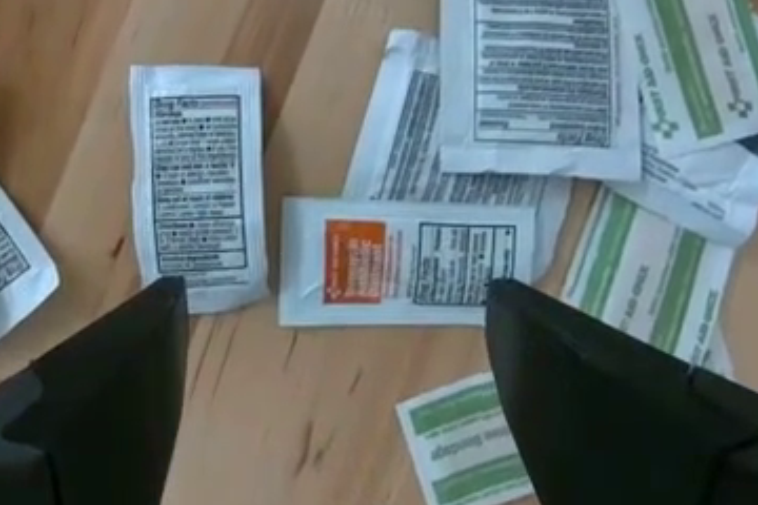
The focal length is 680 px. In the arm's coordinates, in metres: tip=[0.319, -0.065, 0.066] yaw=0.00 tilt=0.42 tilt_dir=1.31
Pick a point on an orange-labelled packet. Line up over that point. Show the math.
Orange-labelled packet: at (407, 261)
Spot straight below the gripper: (297, 292)
Offset right in the image ~ 0.028 m
Offset up in the image ~ 0.008 m
Image right, in the arm's axes = (cos(yaw), sin(yaw)) = (cos(0.00), sin(0.00)) = (1.000, 0.000)
Image up, in the arm's axes = (-sin(yaw), cos(yaw)) = (0.000, 1.000)
Move = offset right * image right + offset up * image up = 0.028 * (1.000, 0.000) + 0.008 * (0.000, 1.000) = (0.028, 0.008) m
New position = tip + move = (0.319, -0.065) + (0.028, 0.008) = (0.347, -0.057) m
Length of the move = sqrt(0.028**2 + 0.008**2) = 0.029 m
Lined up to begin with (within 0.02 m)? 0.029 >= 0.02, so no
